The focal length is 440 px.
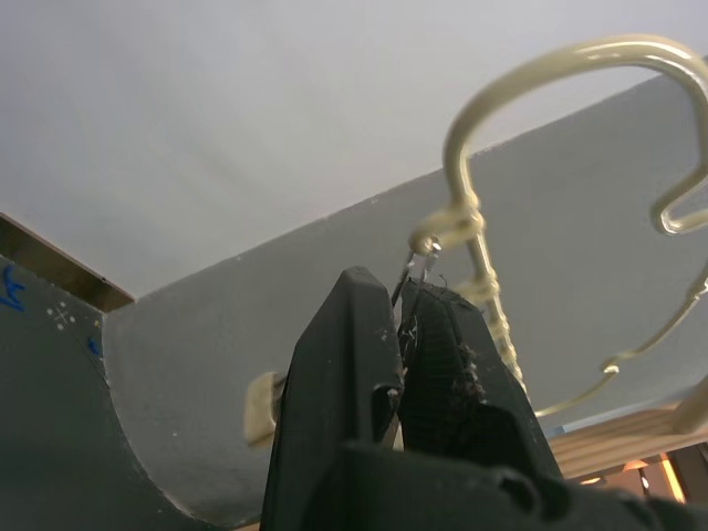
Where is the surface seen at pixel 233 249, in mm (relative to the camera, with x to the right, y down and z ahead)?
(-225, -31, 811)

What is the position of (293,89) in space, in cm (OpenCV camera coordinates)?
(-8.2, -23.5, 57.9)

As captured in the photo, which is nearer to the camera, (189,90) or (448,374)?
(448,374)

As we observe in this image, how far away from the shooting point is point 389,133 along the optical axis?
0.679 meters

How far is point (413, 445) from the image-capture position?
0.231 feet

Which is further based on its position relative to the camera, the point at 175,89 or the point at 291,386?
the point at 175,89

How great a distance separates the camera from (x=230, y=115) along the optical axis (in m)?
0.591

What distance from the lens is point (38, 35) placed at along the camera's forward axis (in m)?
0.471

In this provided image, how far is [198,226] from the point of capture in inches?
29.66

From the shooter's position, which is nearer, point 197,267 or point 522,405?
point 522,405

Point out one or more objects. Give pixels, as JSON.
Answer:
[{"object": "clip", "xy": [415, 267]}]

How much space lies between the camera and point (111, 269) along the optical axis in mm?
804

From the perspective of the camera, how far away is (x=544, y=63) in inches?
3.74

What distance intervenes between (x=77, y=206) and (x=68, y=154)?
0.335ft

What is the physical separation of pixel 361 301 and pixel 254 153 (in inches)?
24.48

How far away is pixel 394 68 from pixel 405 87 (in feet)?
0.125

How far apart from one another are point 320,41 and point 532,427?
22.16 inches

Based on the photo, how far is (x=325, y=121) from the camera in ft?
2.073
